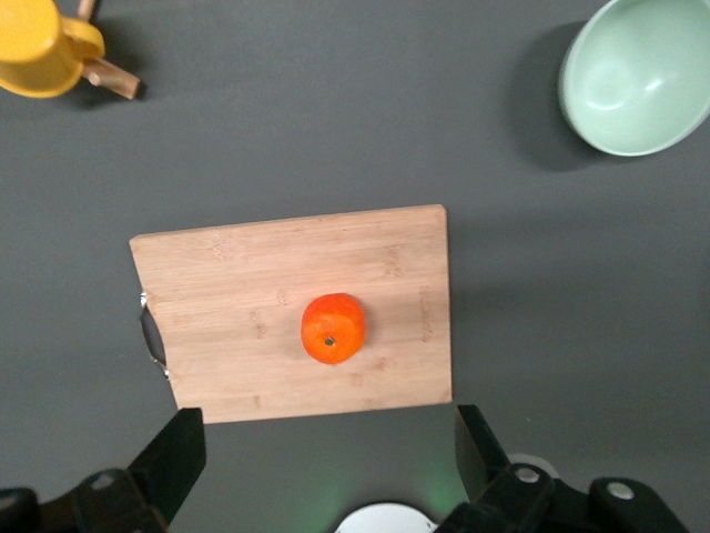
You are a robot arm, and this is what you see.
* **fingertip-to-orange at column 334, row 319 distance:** 260 millimeters.
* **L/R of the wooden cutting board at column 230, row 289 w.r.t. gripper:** Left.
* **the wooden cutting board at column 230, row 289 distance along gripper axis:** 307 millimeters.
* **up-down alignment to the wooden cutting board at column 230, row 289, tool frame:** 16 millimeters up.
